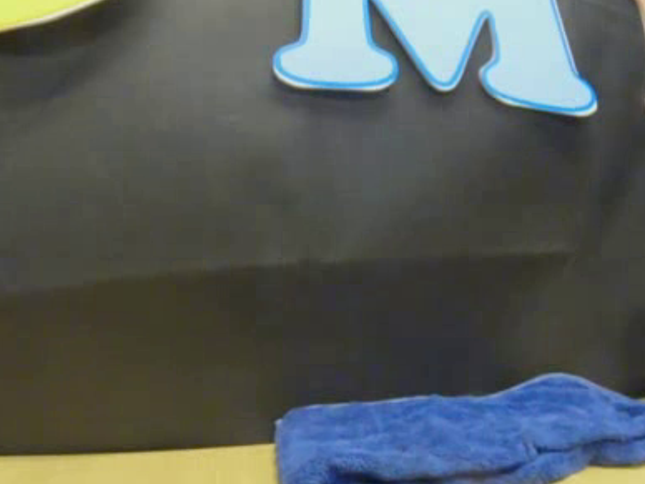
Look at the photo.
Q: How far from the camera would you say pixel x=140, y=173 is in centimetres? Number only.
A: 46.0
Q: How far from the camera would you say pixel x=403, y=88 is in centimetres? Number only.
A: 50.8
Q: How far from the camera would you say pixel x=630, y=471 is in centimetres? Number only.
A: 35.3
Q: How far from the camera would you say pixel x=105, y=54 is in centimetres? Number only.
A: 46.0
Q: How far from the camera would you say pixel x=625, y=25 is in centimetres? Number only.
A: 57.0
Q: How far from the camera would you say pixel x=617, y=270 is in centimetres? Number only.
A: 54.9
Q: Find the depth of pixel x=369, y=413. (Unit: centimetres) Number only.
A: 46.3
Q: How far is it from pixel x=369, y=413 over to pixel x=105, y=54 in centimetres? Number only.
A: 46.9
